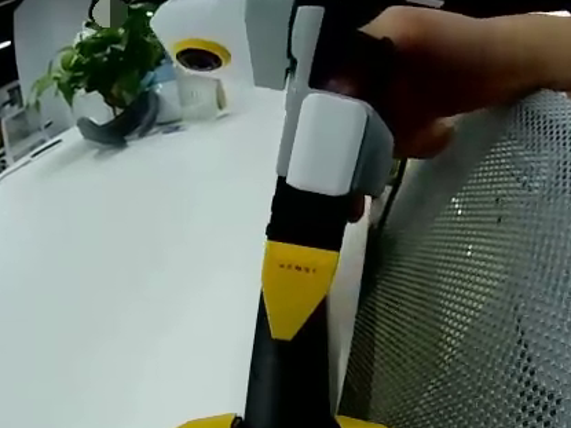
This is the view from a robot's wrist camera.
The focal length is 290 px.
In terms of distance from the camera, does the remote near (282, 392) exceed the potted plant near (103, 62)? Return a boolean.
False
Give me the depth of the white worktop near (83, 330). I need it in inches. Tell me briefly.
About 6.0 inches from the camera.
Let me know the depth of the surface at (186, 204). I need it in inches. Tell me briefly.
Roughly 11.0 inches.
